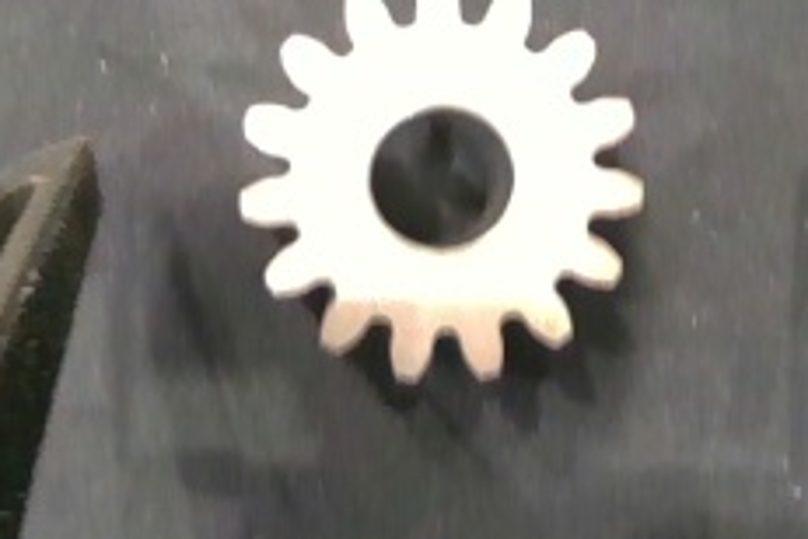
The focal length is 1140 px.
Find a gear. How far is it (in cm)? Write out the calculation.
Location: (431, 68)
Opposite edges: (252, 184), (615, 168)
Size in pixels = √((615 - 252)² + (184 - 168)²) = 363 px
True size ≈ 3.6 cm
Distance from the camera = focal length × true size / size in pixels = 1140 × 3.6 / 363 = 11.3 cm
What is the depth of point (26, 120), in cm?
14.0
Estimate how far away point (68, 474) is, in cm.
14.1
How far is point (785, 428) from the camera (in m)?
0.14
